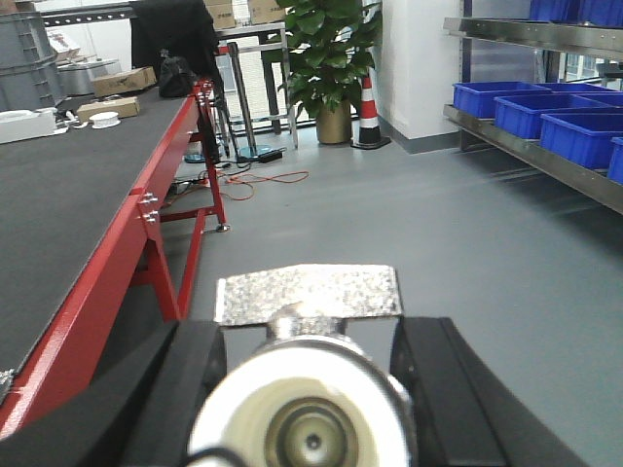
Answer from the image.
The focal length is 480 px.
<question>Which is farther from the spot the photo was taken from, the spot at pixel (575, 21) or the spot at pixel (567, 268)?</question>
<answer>spot at pixel (575, 21)</answer>
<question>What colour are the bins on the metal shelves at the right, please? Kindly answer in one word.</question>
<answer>Blue</answer>
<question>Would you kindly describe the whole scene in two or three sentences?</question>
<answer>The view looks across a grey floor in an indoor work area, with a dark-topped, red-framed table on the left holding boxes and other items, and blue bins on metal shelves on the right. A leafy potted plant and a traffic cone stand near a white pillar in the background. In the foreground, a white, round-ended part with dark pieces on either side fills the bottom of the frame.</answer>
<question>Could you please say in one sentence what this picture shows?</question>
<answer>It shows an indoor workspace seen from a gripper-mounted camera, with a long red-framed table on the left, blue bins on a rack to the right, and a potted plant at the back.</answer>
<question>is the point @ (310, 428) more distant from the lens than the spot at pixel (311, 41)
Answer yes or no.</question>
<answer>no</answer>
